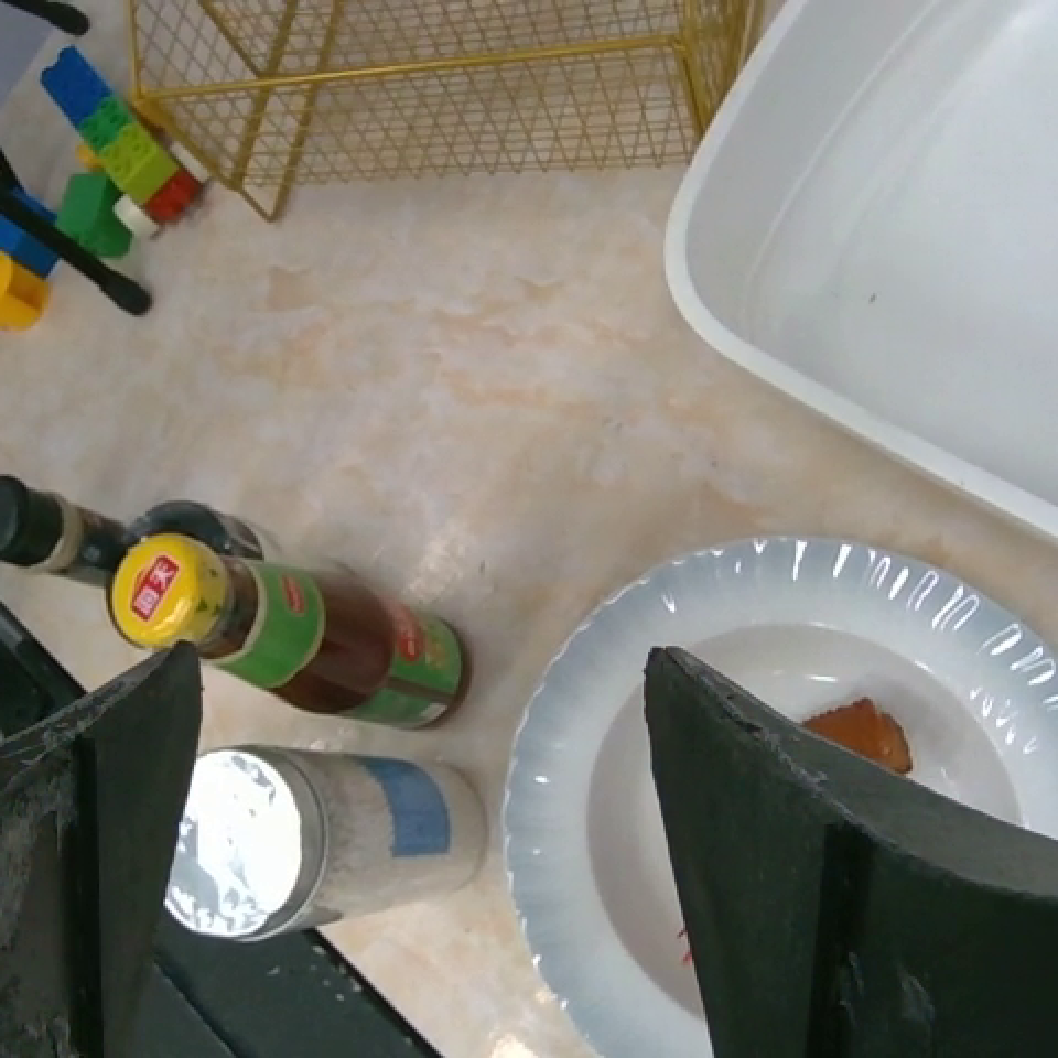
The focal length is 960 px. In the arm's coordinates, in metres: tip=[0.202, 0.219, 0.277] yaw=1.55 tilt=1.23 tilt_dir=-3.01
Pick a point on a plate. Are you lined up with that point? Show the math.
Plate: at (832, 622)
Where the gripper would land if lowered straight down: (686, 786)
Error right in the picture ≈ 0.062 m
Error up in the picture ≈ 0.054 m
Picture right, in the arm's axes = (cos(yaw), sin(yaw)) = (cos(1.55), sin(1.55)) = (0.021, 1.000)
Picture up, in the arm's axes = (-sin(yaw), cos(yaw)) = (-1.000, 0.021)
Move = error right × picture right + error up × picture up = 0.062 × (0.021, 1.000) + 0.054 × (-1.000, 0.021) = (-0.053, 0.063) m
Target = tip + move = (0.202, 0.219) + (-0.053, 0.063) = (0.149, 0.282) m
Distance to move = √((-0.053)² + 0.063²) = 0.082 m
Lined up (within 0.02 m)? 0.082 ≥ 0.02, so no
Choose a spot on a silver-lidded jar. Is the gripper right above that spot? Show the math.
Silver-lidded jar: at (325, 836)
Where the gripper would land if lowered straight down: (686, 786)
Error right in the picture ≈ -0.089 m
Error up in the picture ≈ -0.022 m
Picture right, in the arm's axes = (cos(yaw), sin(yaw)) = (cos(1.55), sin(1.55)) = (0.021, 1.000)
Picture up, in the arm's axes = (-sin(yaw), cos(yaw)) = (-1.000, 0.021)
Move = error right × picture right + error up × picture up = -0.089 × (0.021, 1.000) + (-0.022) × (-1.000, 0.021) = (0.020, -0.089) m
Target = tip + move = (0.202, 0.219) + (0.020, -0.089) = (0.222, 0.130) m
Distance to move = √(0.020² + (-0.089)²) = 0.091 m
Lined up (within 0.02 m)? 0.091 ≥ 0.02, so no
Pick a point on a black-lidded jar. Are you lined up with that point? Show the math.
Black-lidded jar: at (27, 530)
Where the gripper would land if lowered straight down: (686, 786)
Error right in the picture ≈ -0.265 m
Error up in the picture ≈ 0.110 m
Picture right, in the arm's axes = (cos(yaw), sin(yaw)) = (cos(1.55), sin(1.55)) = (0.021, 1.000)
Picture up, in the arm's axes = (-sin(yaw), cos(yaw)) = (-1.000, 0.021)
Move = error right × picture right + error up × picture up = -0.265 × (0.021, 1.000) + 0.110 × (-1.000, 0.021) = (-0.116, -0.263) m
Target = tip + move = (0.202, 0.219) + (-0.116, -0.263) = (0.086, -0.044) m
Distance to move = √((-0.116)² + (-0.263)²) = 0.287 m
Lined up (within 0.02 m)? 0.287 ≥ 0.02, so no
